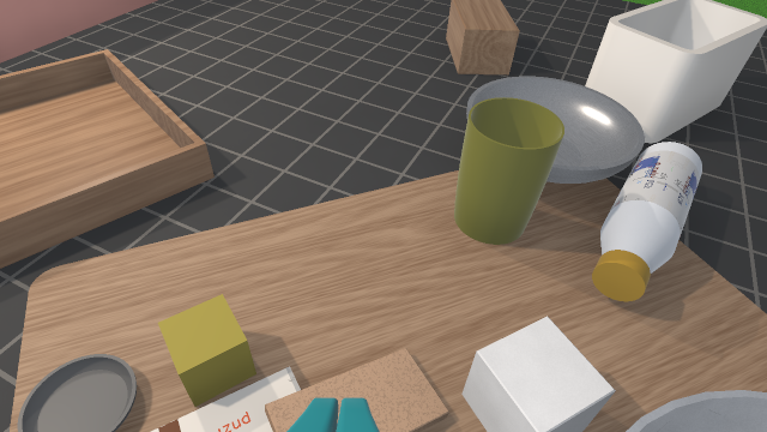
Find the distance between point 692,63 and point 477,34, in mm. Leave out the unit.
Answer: 199
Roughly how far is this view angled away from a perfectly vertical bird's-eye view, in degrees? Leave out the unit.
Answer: 47
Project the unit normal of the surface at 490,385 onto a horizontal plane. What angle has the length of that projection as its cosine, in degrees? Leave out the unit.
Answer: 0
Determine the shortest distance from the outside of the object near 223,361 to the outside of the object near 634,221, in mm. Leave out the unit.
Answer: 208
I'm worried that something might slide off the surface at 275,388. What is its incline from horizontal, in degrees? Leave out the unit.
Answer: 0
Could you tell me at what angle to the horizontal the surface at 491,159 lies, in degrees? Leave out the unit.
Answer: 90
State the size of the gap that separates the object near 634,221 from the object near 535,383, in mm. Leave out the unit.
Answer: 69
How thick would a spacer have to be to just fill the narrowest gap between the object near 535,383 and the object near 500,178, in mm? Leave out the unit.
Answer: 88
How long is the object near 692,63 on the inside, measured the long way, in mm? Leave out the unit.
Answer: 136
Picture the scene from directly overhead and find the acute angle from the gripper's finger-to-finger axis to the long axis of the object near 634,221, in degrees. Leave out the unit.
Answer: 55
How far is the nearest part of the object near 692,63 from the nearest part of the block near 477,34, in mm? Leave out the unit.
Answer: 83
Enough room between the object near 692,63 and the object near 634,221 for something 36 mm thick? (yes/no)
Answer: yes
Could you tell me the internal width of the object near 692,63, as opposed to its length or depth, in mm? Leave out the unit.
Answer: 72
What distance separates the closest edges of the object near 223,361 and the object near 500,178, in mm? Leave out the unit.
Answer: 167
